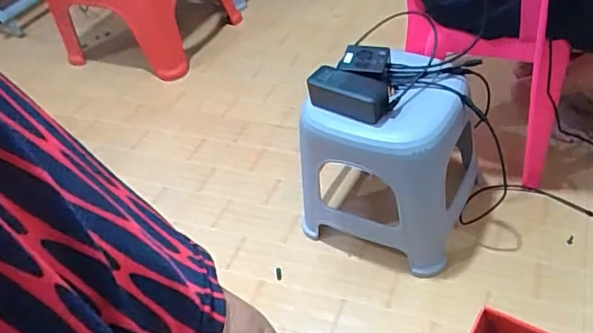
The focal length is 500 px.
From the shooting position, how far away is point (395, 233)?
92.6 cm

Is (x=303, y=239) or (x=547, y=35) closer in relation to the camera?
(x=547, y=35)

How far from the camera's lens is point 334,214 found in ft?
3.161

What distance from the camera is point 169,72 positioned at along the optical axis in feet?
5.180

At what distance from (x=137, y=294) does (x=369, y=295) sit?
763mm

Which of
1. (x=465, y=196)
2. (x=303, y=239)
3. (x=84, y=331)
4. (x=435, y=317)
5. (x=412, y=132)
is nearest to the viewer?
(x=84, y=331)

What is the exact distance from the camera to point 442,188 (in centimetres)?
83.6

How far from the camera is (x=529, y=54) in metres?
0.857

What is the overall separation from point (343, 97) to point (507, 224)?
44.9cm

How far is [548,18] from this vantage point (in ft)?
2.637

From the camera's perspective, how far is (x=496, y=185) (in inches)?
40.26

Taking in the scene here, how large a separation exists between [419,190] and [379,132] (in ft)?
0.435

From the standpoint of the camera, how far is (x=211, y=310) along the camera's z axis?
255 mm

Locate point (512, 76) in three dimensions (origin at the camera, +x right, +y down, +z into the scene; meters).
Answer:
(0.509, -0.213, 1.106)

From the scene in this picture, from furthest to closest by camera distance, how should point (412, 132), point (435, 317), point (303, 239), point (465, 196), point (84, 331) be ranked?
point (303, 239), point (465, 196), point (435, 317), point (412, 132), point (84, 331)

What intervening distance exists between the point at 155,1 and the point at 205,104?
0.339 m

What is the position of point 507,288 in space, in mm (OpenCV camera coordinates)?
(385, 224, 862)

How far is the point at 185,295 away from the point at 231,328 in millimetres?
39

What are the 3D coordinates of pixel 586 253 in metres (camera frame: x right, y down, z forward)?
(0.551, 0.167, 0.871)

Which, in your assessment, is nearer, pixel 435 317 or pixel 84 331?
pixel 84 331

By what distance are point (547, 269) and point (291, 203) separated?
0.539 meters

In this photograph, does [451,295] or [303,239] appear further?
[303,239]

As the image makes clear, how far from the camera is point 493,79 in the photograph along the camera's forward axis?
3.660ft
